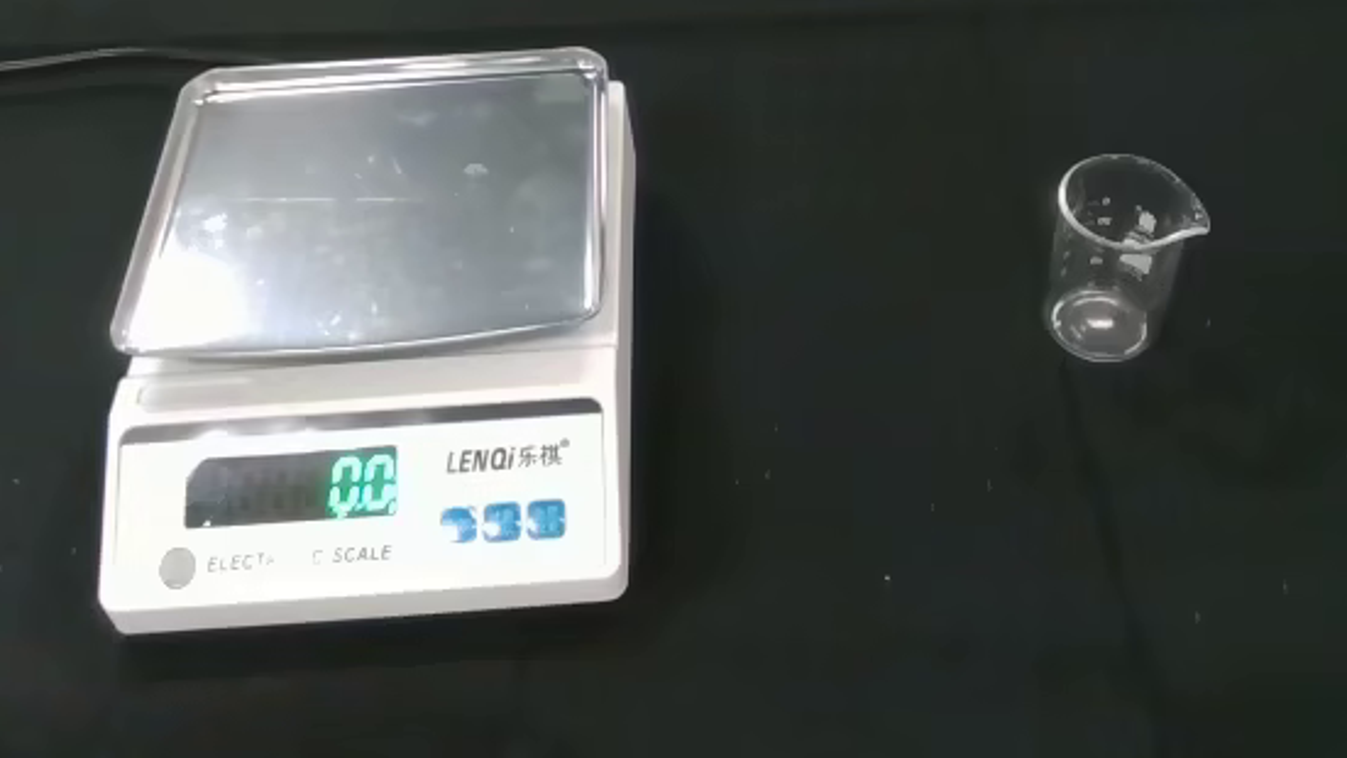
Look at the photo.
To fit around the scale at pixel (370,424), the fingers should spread 7 in.
